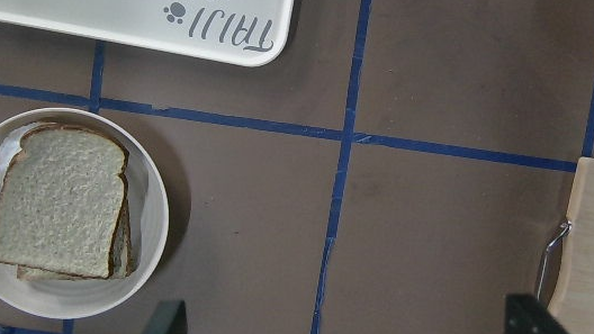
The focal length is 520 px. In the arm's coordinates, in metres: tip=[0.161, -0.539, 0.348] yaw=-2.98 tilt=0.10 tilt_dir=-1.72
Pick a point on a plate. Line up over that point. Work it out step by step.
Plate: at (55, 299)
Spot straight below the gripper: (307, 173)
Offset right in the picture ≈ -0.244 m
Offset up in the picture ≈ -0.115 m
Picture right, in the arm's axes = (cos(yaw), sin(yaw)) = (cos(-2.98), sin(-2.98)) = (-0.987, -0.161)
Picture up, in the arm's axes = (-sin(yaw), cos(yaw)) = (0.161, -0.987)
Move = offset right * picture right + offset up * picture up = -0.244 * (-0.987, -0.161) + (-0.115) * (0.161, -0.987) = (0.222, 0.153) m
Target = tip + move = (0.161, -0.539) + (0.222, 0.153) = (0.383, -0.386) m
Length of the move = sqrt(0.222^2 + 0.153^2) = 0.270 m
Lined up already (within 0.02 m)? 0.270 >= 0.02, so no
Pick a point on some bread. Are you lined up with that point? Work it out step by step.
Bread: at (62, 198)
Spot straight below the gripper: (307, 173)
Offset right in the picture ≈ -0.221 m
Offset up in the picture ≈ -0.014 m
Picture right, in the arm's axes = (cos(yaw), sin(yaw)) = (cos(-2.98), sin(-2.98)) = (-0.987, -0.161)
Picture up, in the arm's axes = (-sin(yaw), cos(yaw)) = (0.161, -0.987)
Move = offset right * picture right + offset up * picture up = -0.221 * (-0.987, -0.161) + (-0.014) * (0.161, -0.987) = (0.216, 0.049) m
Target = tip + move = (0.161, -0.539) + (0.216, 0.049) = (0.377, -0.490) m
Length of the move = sqrt(0.216^2 + 0.049^2) = 0.221 m
Lined up (within 0.02 m)? 0.221 >= 0.02, so no
